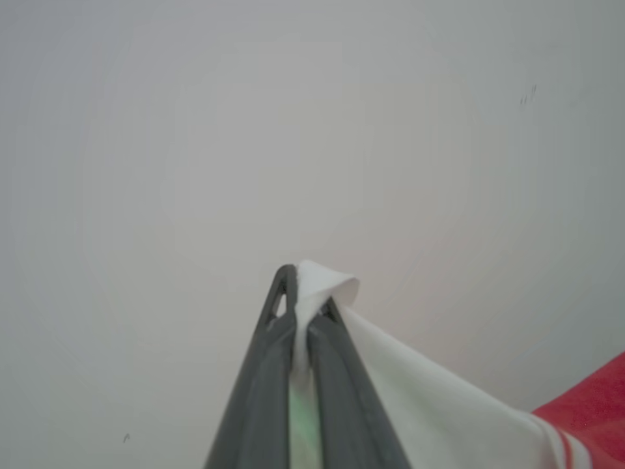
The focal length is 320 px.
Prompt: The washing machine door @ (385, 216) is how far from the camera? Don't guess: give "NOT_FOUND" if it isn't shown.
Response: NOT_FOUND

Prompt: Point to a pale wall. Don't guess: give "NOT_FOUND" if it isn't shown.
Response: (144, 163)

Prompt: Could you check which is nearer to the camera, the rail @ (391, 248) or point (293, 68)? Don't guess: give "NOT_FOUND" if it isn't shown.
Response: NOT_FOUND

